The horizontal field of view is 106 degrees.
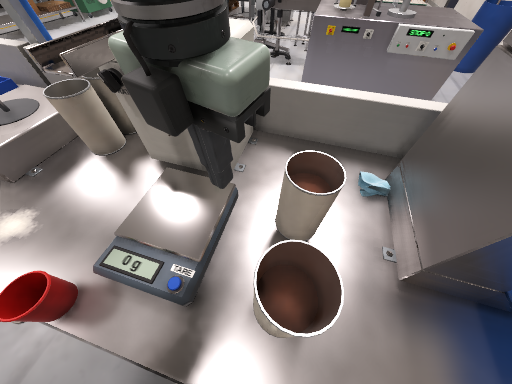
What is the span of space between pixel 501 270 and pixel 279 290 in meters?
0.315

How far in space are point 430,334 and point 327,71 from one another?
2632 millimetres

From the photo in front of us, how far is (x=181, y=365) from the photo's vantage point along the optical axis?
0.308 meters

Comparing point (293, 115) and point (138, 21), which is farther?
point (293, 115)

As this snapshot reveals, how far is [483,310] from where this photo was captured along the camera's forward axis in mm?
361

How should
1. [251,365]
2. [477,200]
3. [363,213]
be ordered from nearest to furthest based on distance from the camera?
[477,200] → [251,365] → [363,213]

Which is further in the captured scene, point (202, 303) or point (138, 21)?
point (202, 303)

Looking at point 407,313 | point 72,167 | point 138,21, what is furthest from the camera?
point 72,167

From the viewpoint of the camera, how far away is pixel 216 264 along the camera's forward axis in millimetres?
404

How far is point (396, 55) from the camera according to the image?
2.009m

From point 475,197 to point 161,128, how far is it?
404 mm

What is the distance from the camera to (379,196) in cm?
51.8

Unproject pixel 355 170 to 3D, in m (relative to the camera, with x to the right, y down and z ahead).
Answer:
(0.295, -0.064, 0.574)

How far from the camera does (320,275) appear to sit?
272 mm

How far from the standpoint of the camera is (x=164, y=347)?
12.66 inches

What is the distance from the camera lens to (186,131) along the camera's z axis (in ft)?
1.481

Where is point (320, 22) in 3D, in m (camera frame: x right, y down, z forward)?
(0.660, -1.736, 1.982)

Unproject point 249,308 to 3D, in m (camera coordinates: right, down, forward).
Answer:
(-0.012, 0.215, 0.357)

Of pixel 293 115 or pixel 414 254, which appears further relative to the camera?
pixel 293 115

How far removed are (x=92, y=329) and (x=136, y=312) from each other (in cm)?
7.1

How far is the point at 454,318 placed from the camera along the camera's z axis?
0.353m

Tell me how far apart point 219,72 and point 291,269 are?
29.4 cm

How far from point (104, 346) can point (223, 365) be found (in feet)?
0.659
